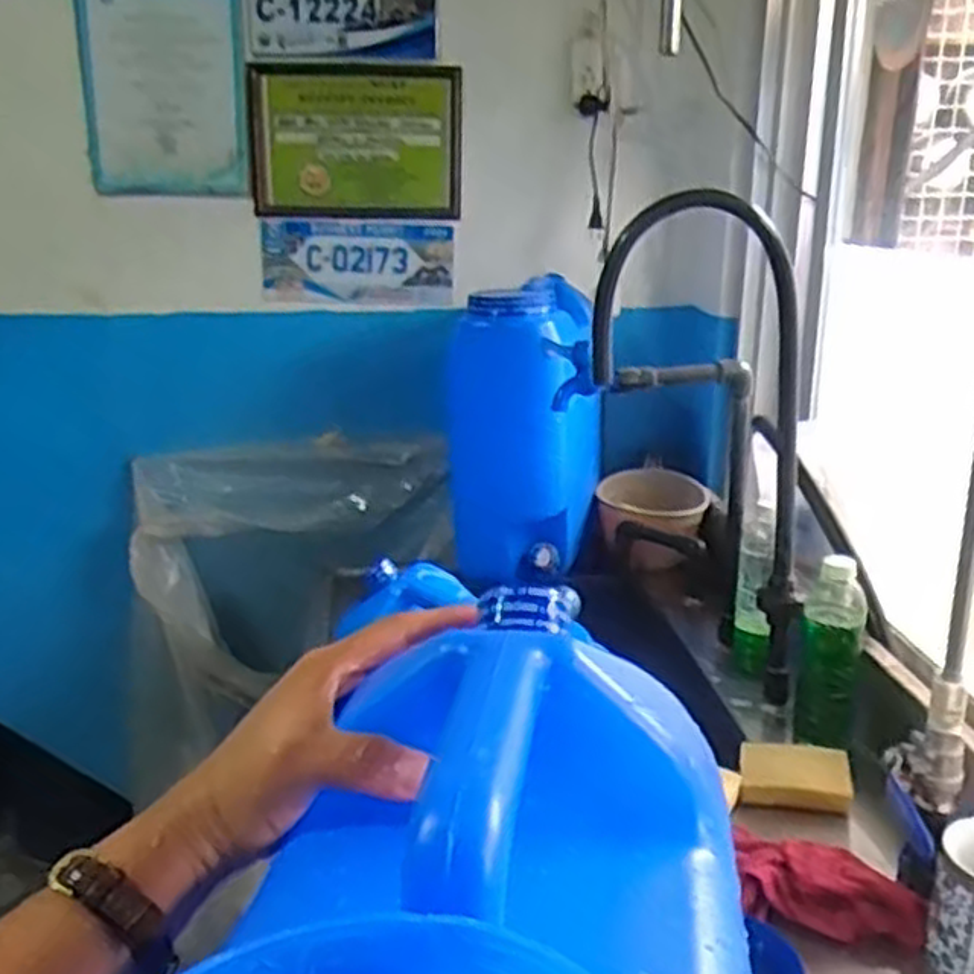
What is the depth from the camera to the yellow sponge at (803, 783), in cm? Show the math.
Opposite edges: (740, 772), (852, 782)
Physical size across the view ≈ 11.0 cm
Apparent size = √((852 − 740)² + (782 − 772)²) = 112 px
Focal length ≈ 980 px
Depth = focal length × physical size ÷ apparent size = 980 × 11.0 ÷ 112 = 96.2 cm
